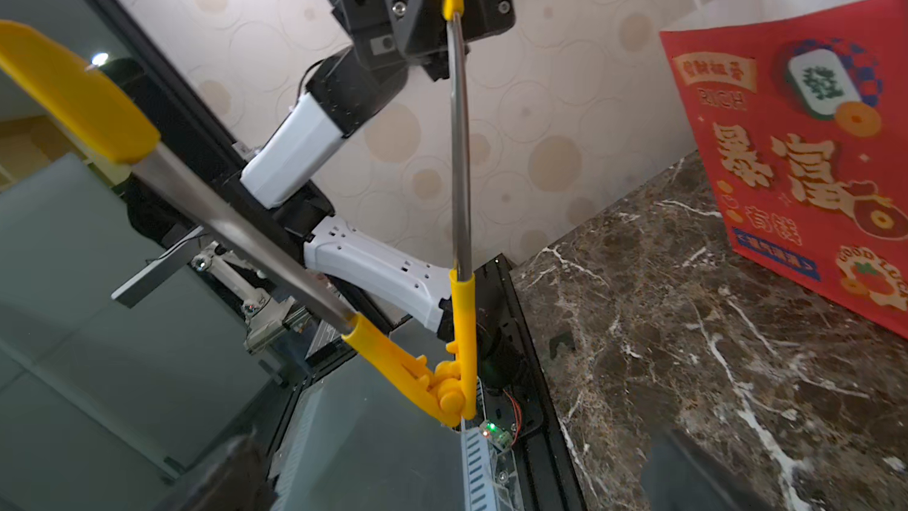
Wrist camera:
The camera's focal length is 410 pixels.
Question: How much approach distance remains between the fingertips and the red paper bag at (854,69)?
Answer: 200 millimeters

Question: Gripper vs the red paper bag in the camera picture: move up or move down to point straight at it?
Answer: up

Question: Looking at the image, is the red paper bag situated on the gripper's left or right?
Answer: right

